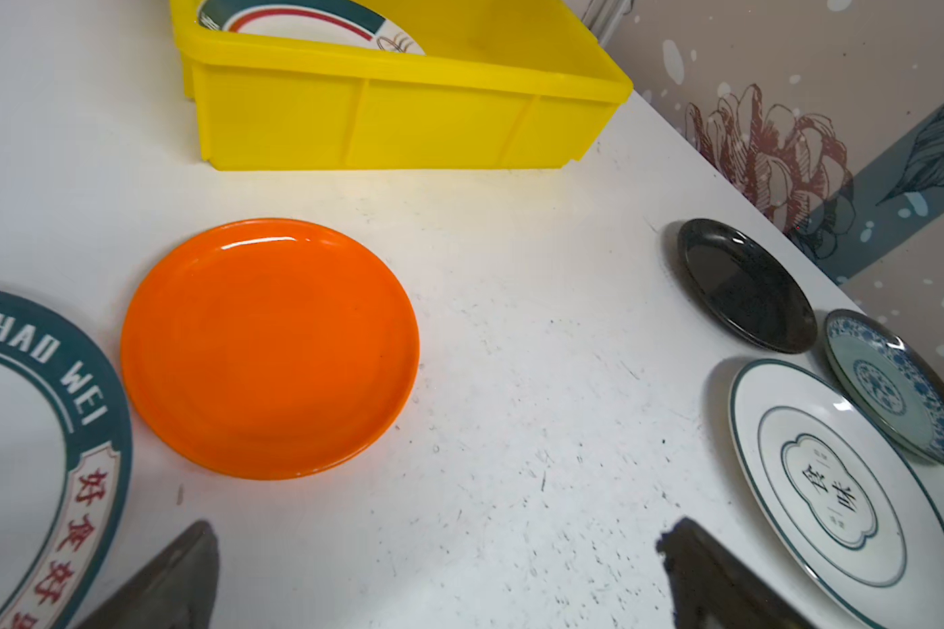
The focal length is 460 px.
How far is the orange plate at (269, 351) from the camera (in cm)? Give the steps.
Actual span ≈ 15.0 cm
Edge pixels: (121, 349), (418, 349)
Span in pixels = 418 − 121 = 297 px
Distance from the camera = focal length × actual span ÷ span in pixels = 460 × 15.0 ÷ 297 = 23.2 cm
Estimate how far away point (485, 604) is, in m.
0.219
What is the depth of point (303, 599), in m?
0.197
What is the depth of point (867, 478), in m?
0.361
